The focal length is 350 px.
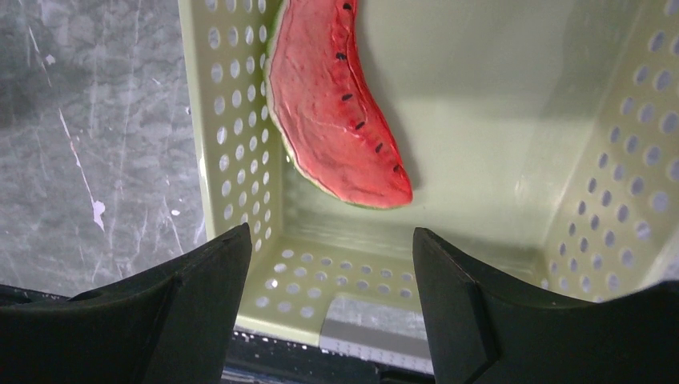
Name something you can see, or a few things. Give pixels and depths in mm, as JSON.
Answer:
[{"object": "yellow-green tray", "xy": [232, 120], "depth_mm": 178}, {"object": "red watermelon slice", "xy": [336, 104], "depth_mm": 196}]

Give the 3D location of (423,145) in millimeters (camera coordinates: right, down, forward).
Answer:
(50, -29, 224)

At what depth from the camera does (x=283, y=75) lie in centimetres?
18.1

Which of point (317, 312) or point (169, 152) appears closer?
point (317, 312)

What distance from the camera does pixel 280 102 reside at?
0.185m

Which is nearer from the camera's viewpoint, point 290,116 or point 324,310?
point 290,116

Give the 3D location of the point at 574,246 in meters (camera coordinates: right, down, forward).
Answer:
(0.133, 0.032, 0.201)

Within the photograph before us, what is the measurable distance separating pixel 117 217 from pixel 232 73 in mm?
223

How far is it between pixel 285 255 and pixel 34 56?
9.40 inches

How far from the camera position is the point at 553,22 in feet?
0.592

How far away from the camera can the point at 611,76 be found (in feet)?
0.606

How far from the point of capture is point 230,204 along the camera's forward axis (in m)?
0.193

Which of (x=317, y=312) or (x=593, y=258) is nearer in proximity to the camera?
(x=593, y=258)

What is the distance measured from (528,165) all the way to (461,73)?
0.072 meters

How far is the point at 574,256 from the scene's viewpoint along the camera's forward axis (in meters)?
0.199

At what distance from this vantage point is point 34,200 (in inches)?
12.86

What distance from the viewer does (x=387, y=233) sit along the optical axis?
0.851ft

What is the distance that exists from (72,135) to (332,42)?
23.9 cm
